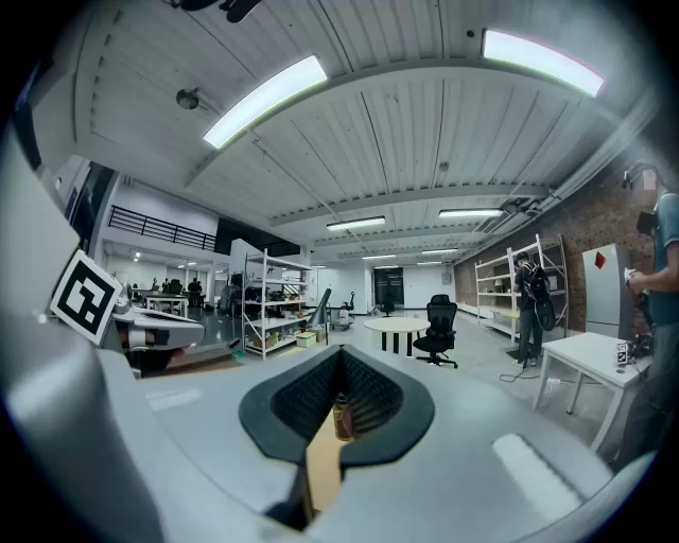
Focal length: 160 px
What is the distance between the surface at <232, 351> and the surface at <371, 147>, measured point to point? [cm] 354.0 centimetres
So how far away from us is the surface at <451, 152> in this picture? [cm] 141.8 centimetres
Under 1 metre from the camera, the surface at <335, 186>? no
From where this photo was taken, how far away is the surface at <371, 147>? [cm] 153.0 centimetres
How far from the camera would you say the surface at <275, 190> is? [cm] 228.4 centimetres
